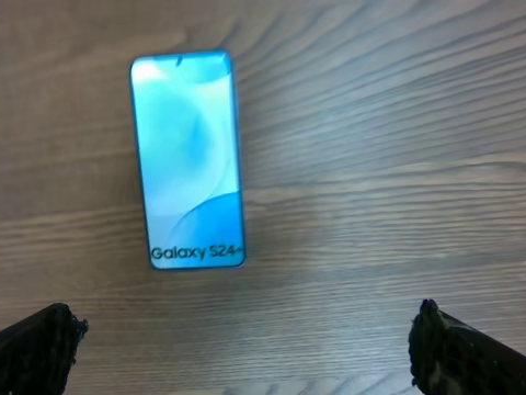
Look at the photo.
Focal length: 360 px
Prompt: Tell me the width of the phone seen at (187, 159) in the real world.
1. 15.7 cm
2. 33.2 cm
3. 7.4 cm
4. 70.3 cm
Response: 3. 7.4 cm

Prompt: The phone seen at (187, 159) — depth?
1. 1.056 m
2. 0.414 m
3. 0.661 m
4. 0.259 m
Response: 4. 0.259 m

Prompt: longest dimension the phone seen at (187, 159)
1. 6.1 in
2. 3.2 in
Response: 1. 6.1 in

